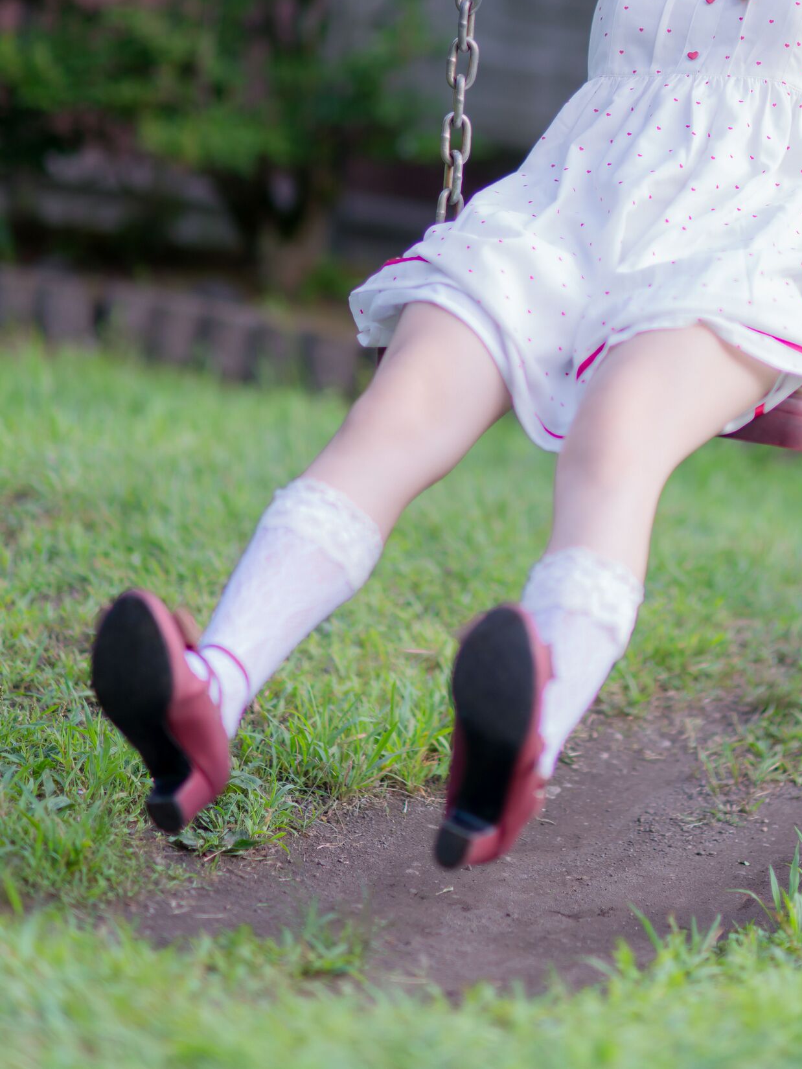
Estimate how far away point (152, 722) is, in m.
3.391
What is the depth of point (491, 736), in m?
3.414
